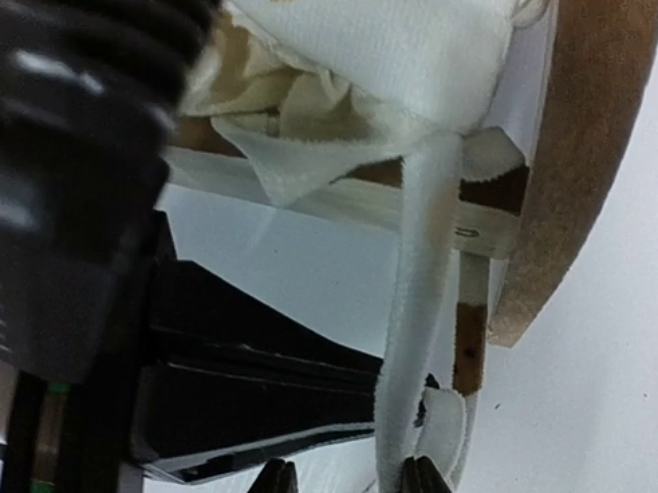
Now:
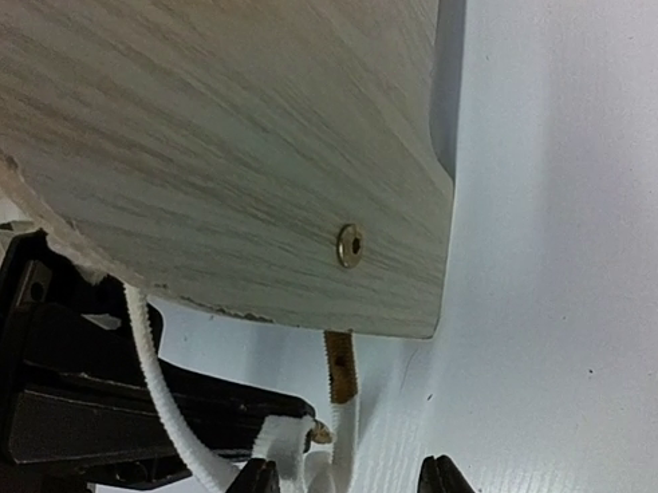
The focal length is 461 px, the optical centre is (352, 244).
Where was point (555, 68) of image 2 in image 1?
[636, 128]
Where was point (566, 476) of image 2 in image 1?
[615, 490]
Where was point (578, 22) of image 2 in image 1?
[657, 93]
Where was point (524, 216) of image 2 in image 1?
[602, 249]
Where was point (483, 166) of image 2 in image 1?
hidden
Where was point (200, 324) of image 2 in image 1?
hidden
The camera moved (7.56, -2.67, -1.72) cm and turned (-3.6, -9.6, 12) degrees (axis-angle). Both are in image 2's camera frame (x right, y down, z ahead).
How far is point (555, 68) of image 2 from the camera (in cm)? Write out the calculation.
Same point in image 1: (636, 128)
Lens distortion: too large to triangulate
Depth ≈ 20.8 cm
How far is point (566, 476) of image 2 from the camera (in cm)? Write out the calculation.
Same point in image 1: (615, 490)
Lens distortion: too large to triangulate
Depth ≈ 16.7 cm
